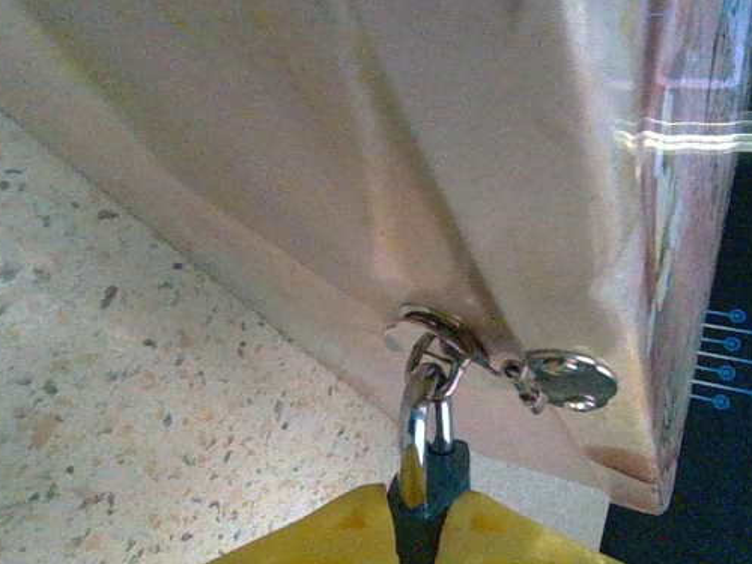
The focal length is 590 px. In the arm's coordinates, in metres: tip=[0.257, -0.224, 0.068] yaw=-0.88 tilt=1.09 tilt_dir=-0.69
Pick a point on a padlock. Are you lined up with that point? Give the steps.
Padlock: pixel (418, 530)
Where the gripper would land if it went straight down: (172, 436)
Error right in the image ≈ -0.007 m, after correcting for the viewing angle (in raw pixels, the point is right of the landing spot)
Error up in the image ≈ 0.006 m, after correcting for the viewing angle (in raw pixels, the point is below the landing spot)
Image right, in the arm's axes = (cos(yaw), sin(yaw)) = (cos(-0.88), sin(-0.88)) = (0.637, -0.771)
Image up, in the arm's axes = (-sin(yaw), cos(yaw)) = (0.771, 0.637)
Move = error right * image right + error up * image up = -0.007 * (0.637, -0.771) + 0.006 * (0.771, 0.637) = (0.000, 0.009) m
Target = tip + move = (0.257, -0.224) + (0.000, 0.009) = (0.257, -0.215) m
Length of the move = sqrt(0.000^2 + 0.009^2) = 0.009 m
Lined up (within 0.02 m)? 0.009 < 0.02, so yes
